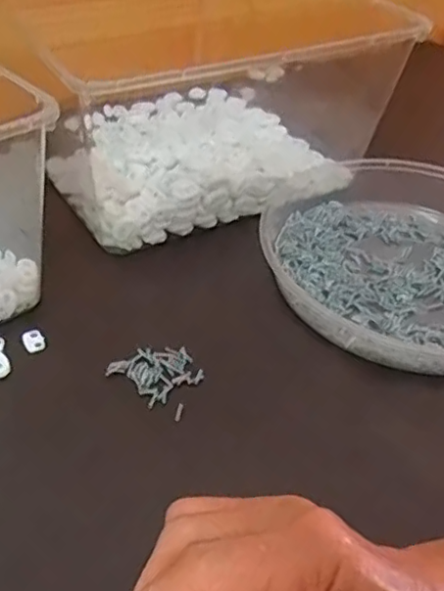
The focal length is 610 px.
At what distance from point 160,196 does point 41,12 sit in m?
0.273

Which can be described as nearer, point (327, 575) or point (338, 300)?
point (327, 575)

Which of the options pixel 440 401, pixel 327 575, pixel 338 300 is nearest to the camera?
pixel 327 575

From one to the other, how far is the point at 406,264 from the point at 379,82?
275 mm

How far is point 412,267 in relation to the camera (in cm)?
48.8

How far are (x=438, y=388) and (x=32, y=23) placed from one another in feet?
1.661

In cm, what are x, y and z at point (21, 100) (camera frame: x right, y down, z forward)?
(-20.0, -19.4, 61.3)

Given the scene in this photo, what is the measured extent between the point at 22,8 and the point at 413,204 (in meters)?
0.413

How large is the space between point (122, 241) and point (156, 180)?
0.184 feet

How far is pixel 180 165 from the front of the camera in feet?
1.652

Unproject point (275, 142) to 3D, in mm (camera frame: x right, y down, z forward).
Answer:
(50, -143, 589)

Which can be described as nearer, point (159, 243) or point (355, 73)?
point (159, 243)

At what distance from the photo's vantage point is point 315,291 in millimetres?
457

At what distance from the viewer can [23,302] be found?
423 mm

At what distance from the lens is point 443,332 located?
43.8 centimetres

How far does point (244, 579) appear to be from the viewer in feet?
0.652

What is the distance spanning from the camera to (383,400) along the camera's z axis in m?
0.392

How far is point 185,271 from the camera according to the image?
477mm

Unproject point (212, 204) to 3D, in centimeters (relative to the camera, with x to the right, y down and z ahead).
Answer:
(-0.8, -7.4, 50.5)

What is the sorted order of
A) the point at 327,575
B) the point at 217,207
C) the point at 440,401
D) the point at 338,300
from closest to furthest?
the point at 327,575 → the point at 440,401 → the point at 338,300 → the point at 217,207

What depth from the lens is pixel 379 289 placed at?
18.48 inches

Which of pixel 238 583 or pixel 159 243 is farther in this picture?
pixel 159 243

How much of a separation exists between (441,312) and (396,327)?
0.145 ft
